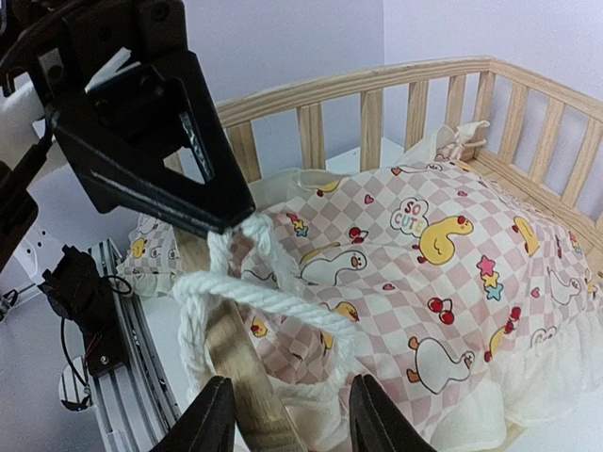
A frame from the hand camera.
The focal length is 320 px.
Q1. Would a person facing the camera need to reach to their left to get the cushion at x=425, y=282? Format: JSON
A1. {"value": "yes"}

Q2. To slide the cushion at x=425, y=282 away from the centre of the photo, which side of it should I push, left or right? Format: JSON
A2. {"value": "left"}

